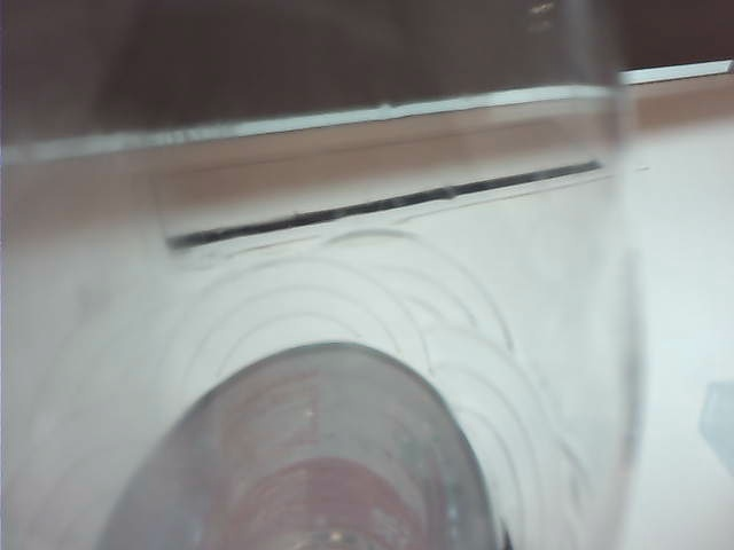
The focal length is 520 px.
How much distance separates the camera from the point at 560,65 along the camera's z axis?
1.740 ft

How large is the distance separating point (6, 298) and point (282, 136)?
246 millimetres

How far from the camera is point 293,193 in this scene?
1.269 ft

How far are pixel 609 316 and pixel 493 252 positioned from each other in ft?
0.267

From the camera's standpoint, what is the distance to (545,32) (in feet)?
1.633

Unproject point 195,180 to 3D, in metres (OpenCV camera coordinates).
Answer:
(-0.136, -0.072, 0.391)

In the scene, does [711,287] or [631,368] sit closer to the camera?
[631,368]

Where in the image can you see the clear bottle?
[343, 344]

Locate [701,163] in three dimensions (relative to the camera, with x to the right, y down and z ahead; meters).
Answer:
(0.288, -0.100, 0.464)

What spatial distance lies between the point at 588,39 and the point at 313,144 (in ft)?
0.992

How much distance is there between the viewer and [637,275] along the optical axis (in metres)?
0.335

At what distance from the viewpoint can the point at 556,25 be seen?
49.8cm

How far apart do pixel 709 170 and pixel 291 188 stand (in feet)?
1.179

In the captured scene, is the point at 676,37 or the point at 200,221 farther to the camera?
the point at 676,37

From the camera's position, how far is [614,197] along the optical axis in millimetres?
408

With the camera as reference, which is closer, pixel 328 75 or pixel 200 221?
pixel 200 221

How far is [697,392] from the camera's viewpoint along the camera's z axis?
26.4 cm

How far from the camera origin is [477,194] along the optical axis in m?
0.401
